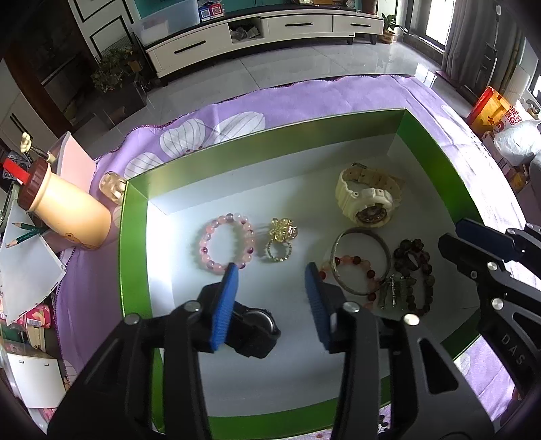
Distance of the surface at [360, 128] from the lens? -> 170 mm
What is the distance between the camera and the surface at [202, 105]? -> 1049 mm
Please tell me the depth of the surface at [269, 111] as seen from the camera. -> 273 mm
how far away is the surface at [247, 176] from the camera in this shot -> 195 mm
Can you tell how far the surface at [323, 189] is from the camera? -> 206 mm
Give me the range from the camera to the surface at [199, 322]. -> 71 mm
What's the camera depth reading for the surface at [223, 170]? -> 178 mm
